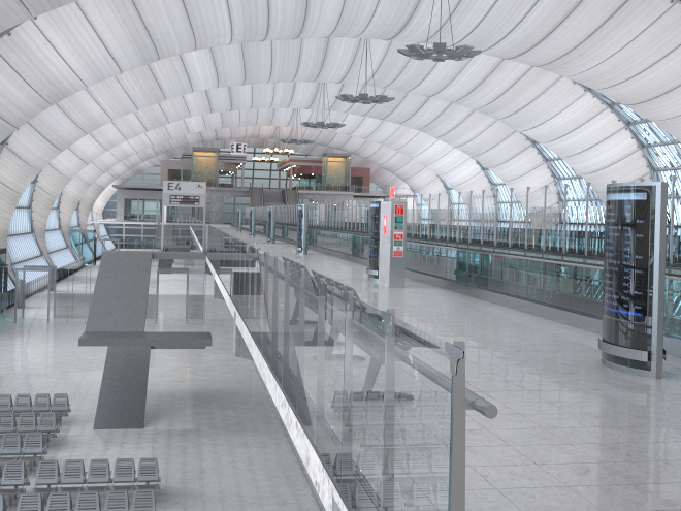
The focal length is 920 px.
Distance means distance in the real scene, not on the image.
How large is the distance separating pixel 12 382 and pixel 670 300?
28912 mm

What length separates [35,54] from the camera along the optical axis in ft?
144

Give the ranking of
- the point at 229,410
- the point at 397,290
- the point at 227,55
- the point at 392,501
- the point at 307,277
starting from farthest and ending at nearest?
the point at 227,55, the point at 229,410, the point at 397,290, the point at 307,277, the point at 392,501

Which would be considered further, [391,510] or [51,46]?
[51,46]

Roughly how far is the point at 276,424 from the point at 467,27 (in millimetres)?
29032

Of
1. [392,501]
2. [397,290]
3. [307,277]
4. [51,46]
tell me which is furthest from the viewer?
[51,46]

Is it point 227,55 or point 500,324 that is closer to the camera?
point 500,324

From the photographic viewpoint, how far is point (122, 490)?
18.6 meters

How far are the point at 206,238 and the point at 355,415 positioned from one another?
91.9ft

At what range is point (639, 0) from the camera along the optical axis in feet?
151

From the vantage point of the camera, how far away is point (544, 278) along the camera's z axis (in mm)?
14237

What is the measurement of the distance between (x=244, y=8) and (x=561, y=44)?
17765 mm

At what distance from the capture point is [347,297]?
15.7 feet

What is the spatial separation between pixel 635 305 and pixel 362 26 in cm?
4317

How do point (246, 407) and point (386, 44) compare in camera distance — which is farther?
point (386, 44)

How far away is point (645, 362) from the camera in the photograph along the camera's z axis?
8.75 meters

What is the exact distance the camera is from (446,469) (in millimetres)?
2967

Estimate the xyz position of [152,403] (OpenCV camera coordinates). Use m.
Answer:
(-6.31, 4.94, 31.24)

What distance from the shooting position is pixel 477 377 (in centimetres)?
855

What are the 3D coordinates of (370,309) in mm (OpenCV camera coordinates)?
(140, 244, 4190)

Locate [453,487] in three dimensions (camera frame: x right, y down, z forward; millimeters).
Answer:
(358, 732, 2915)

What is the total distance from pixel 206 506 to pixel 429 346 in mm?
18339

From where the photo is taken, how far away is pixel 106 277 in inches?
1195
